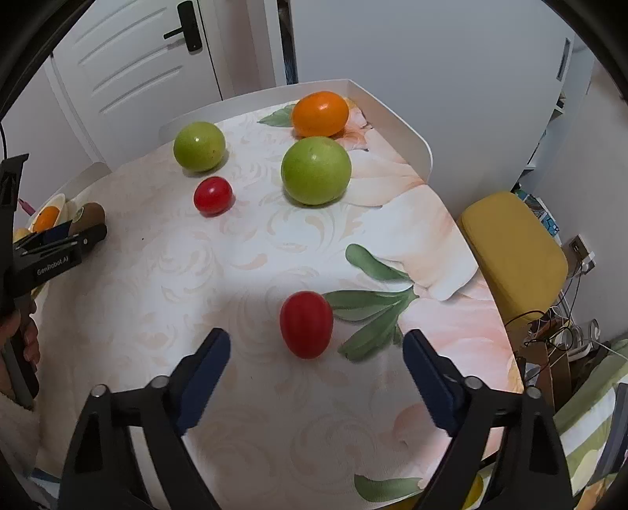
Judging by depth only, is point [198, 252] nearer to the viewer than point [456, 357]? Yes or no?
No.

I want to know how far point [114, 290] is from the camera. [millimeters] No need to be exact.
152 mm.

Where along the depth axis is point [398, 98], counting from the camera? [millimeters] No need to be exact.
356 mm.

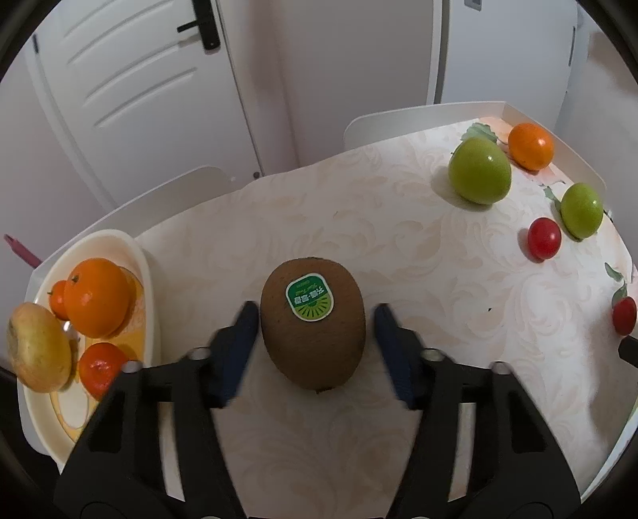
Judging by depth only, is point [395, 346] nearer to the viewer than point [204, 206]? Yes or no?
Yes.

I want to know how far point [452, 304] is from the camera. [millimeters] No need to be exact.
124 mm.

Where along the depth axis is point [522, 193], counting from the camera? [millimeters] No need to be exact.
172 mm.

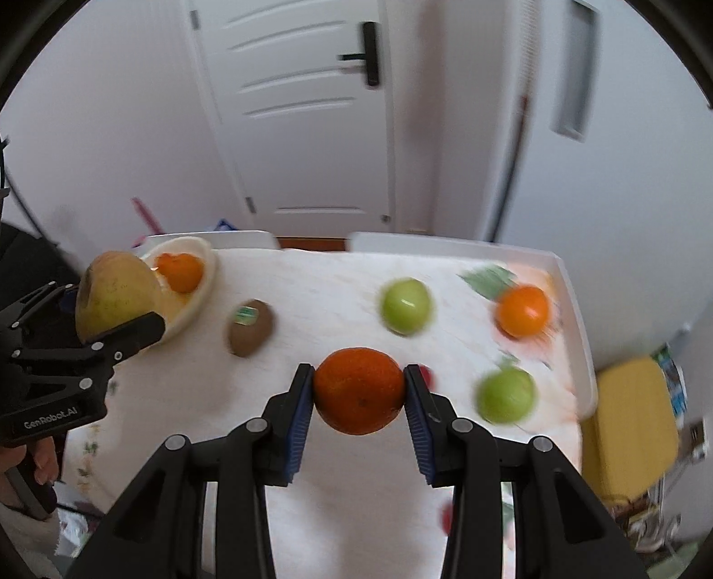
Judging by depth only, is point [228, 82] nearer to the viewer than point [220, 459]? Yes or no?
No.

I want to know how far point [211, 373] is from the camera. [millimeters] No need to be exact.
259 mm.

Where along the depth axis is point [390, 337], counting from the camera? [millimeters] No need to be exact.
275 mm.

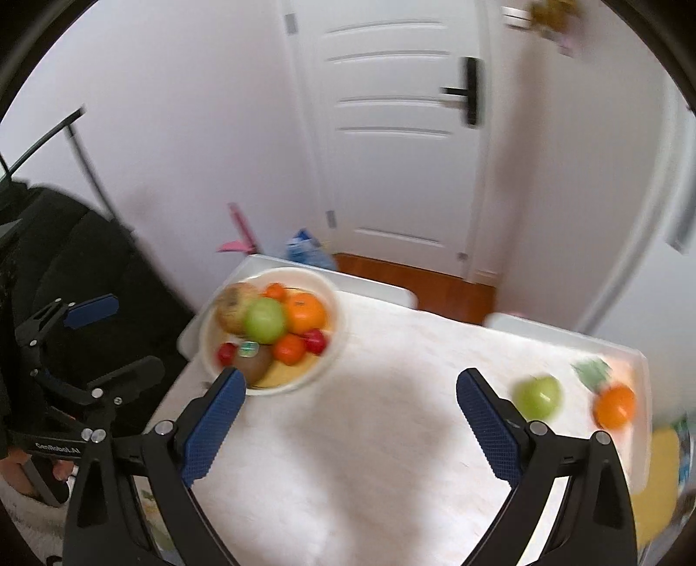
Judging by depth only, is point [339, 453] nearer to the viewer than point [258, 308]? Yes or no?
Yes.

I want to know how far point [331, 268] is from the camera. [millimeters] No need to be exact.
998 mm.

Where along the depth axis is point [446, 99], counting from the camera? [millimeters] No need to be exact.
731 mm.

